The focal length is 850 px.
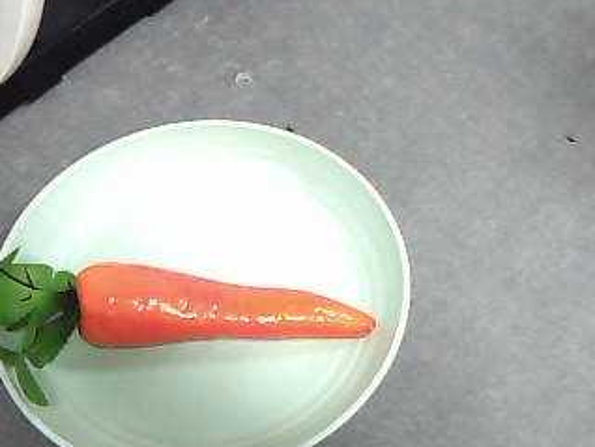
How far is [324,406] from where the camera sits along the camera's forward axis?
0.404 m

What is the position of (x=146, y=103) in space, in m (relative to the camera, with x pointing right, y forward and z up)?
(-0.085, 0.521, 0.068)

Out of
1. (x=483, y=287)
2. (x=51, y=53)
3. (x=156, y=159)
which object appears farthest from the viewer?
(x=51, y=53)

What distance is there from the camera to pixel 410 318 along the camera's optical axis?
436 mm

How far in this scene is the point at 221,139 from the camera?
0.471m

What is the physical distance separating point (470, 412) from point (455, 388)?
0.048 feet

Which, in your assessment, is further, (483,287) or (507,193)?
(507,193)

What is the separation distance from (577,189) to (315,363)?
0.182 m

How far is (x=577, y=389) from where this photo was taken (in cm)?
40.6

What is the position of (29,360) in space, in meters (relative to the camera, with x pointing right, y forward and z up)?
(-0.125, 0.424, -0.066)

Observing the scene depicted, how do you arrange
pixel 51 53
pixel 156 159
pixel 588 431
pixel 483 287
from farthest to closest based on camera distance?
1. pixel 51 53
2. pixel 156 159
3. pixel 483 287
4. pixel 588 431

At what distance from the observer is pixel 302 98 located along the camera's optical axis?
1.694ft

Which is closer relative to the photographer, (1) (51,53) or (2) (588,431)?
(2) (588,431)

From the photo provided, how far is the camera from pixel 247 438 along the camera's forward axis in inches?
15.85

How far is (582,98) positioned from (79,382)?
32.6 cm

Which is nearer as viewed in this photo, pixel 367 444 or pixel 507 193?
pixel 367 444

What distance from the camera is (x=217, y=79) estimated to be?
52.8 centimetres

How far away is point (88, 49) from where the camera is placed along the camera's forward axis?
53.8 cm

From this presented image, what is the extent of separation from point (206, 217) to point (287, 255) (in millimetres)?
48

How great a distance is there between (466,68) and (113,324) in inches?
10.34

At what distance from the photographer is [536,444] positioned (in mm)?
393

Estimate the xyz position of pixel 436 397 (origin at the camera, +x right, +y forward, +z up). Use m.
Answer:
(0.068, 0.412, -0.086)

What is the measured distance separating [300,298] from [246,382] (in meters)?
0.049
